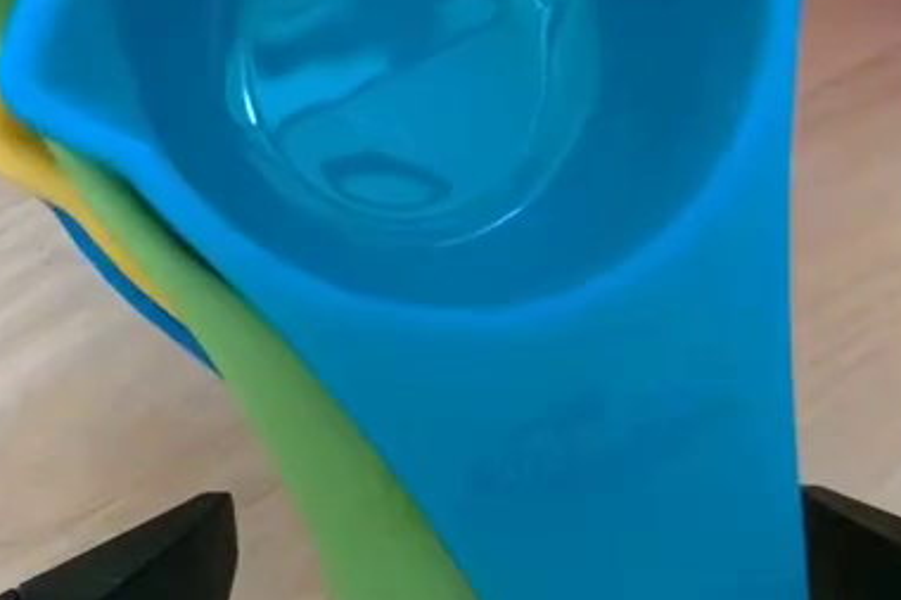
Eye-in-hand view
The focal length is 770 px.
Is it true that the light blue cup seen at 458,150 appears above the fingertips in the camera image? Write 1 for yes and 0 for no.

1

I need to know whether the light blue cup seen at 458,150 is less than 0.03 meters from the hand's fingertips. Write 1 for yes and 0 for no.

0

